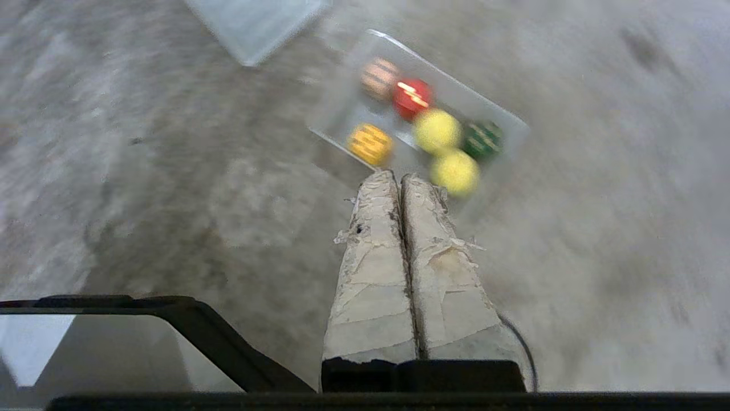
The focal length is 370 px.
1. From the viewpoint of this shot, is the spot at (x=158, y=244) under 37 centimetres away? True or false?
False
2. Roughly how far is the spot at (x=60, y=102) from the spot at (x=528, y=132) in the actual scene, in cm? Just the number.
78.5
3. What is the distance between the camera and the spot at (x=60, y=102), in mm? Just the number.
625
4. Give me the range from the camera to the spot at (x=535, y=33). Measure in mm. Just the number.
591
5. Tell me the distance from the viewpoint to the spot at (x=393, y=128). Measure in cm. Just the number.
59.0
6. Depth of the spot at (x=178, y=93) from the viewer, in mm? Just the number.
615
